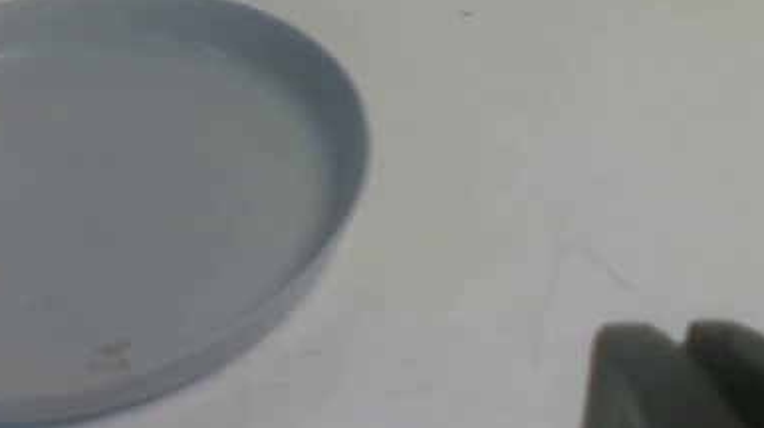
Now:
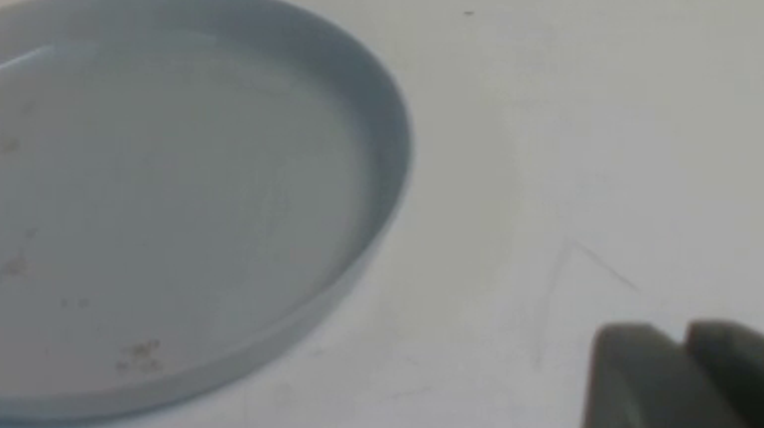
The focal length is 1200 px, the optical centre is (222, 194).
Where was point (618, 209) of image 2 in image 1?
[617, 210]
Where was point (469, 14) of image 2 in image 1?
[468, 15]
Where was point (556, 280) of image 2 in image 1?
[556, 281]
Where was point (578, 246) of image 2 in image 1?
[577, 247]
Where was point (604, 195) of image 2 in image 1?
[603, 196]
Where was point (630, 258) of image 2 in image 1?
[629, 259]
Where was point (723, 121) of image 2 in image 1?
[722, 123]
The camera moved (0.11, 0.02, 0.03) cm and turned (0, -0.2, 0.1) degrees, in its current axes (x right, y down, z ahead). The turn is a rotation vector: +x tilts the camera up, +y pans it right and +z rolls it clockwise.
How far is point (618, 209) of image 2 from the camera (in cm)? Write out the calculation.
Same point in image 1: (617, 210)
Lens distortion: small
Corrected for the turn = (617, 210) rotated by (0, 0.2, -0.1) degrees = (622, 209)
Disparity in x = 622 − 618 = 4 px, too small to triangulate
Depth ≈ 33.8 cm
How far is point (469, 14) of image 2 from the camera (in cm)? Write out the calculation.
Same point in image 1: (468, 15)
Lens distortion: small
Corrected for the turn = (468, 15) rotated by (0, 0.2, -0.1) degrees = (472, 14)
Disparity in x = 472 − 469 = 3 px, too small to triangulate
Depth ≈ 42.2 cm
